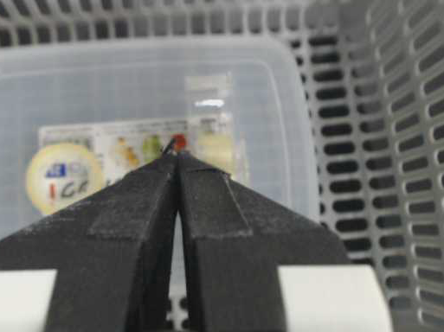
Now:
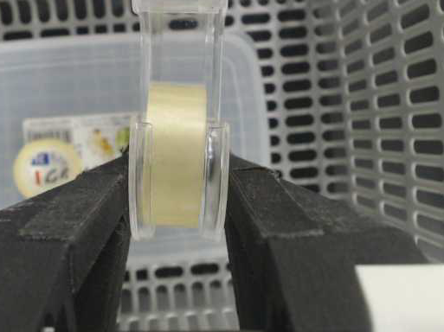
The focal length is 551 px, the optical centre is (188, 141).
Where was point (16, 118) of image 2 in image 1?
[31, 126]
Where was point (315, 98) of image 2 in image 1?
[355, 125]
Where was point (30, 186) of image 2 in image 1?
[45, 200]
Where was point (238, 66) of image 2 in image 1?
[275, 71]
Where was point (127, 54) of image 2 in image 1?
[155, 58]
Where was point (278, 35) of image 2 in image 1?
[311, 59]
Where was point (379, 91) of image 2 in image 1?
[430, 99]
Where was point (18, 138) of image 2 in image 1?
[32, 148]
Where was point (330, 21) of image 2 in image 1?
[365, 43]
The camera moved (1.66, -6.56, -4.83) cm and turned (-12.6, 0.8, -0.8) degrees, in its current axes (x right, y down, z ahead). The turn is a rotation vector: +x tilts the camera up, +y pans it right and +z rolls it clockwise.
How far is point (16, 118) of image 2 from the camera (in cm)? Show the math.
Same point in image 1: (31, 126)
Lens distortion: small
With the camera's turn undone = (31, 126) rotated by (12.6, -0.8, 0.8) degrees = (19, -1)
Disparity in y = -1 - 118 = -119 px
Pixels from centre = -1 - 141 = -142 px
Depth = (focal length * move down - pixels from centre * move ahead) / disparity = (551 * (-6.56) - (-142) * (-4.83)) / (-119) = (-3614.56 - 685.86) / (-119) = -4300.42 / (-119) = 36.1 cm
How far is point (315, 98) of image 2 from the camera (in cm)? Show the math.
Same point in image 1: (355, 125)
Lens distortion: small
With the camera's turn undone = (355, 125) rotated by (12.6, -0.8, 0.8) degrees = (353, 4)
Disparity in y = 4 - 98 = -94 px
Pixels from centre = 4 - 141 = -137 px
Depth = (focal length * move down - pixels from centre * move ahead) / disparity = (551 * (-6.56) - (-137) * (-4.83)) / (-94) = (-3614.56 - 661.71) / (-94) = -4276.27 / (-94) = 45.5 cm
